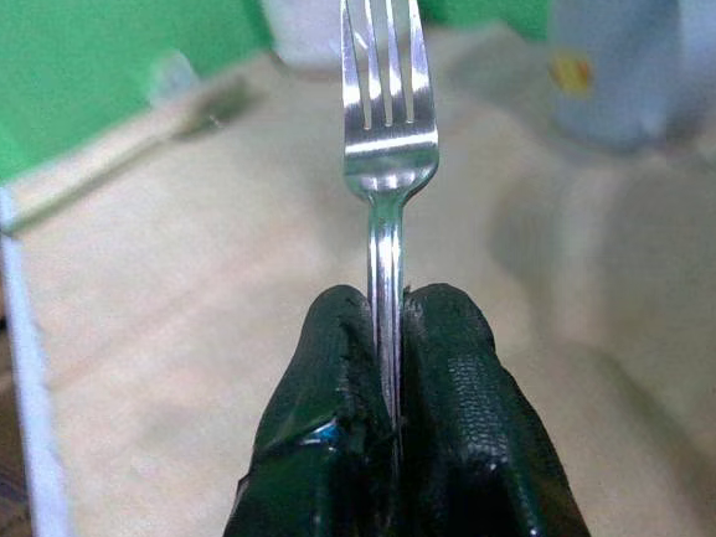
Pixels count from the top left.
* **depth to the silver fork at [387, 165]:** 4.6 inches
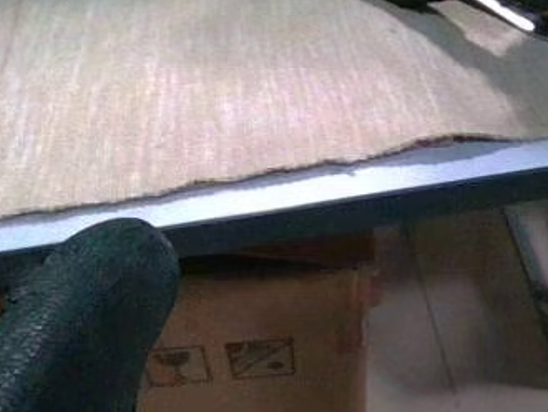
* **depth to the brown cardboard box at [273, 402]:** 21.6 inches
